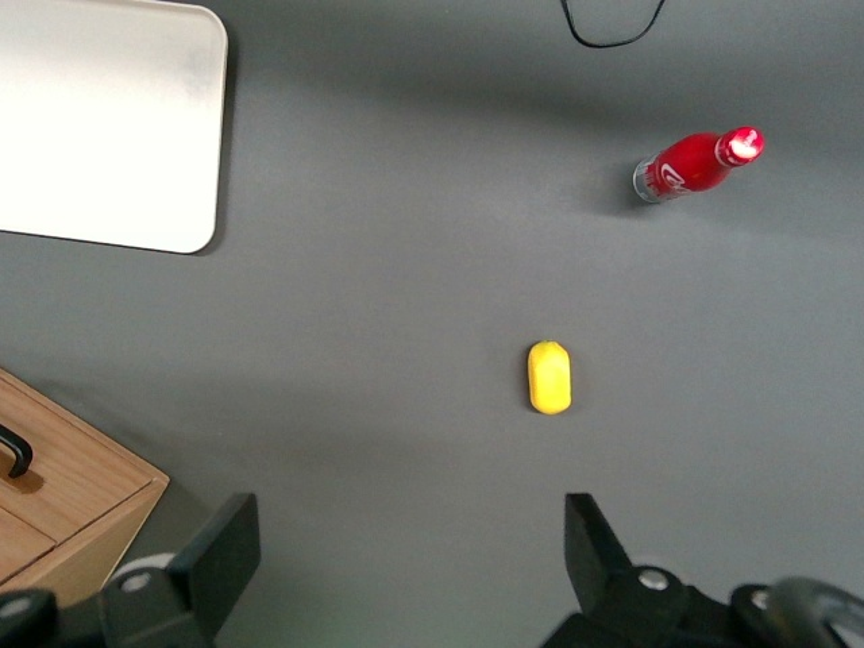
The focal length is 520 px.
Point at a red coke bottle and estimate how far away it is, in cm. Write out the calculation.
Pixel: (697, 162)
Edges: (686, 137), (710, 187)
Size in the image = sqrt((710 - 686)^2 + (187 - 137)^2) = 55 px
Actual size: about 5.0 cm
Distance = focal length * actual size / size in the image = 520 * 5.0 / 55 = 47.3 cm
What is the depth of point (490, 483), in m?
0.623
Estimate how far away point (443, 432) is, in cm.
61.6
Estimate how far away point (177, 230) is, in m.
0.594
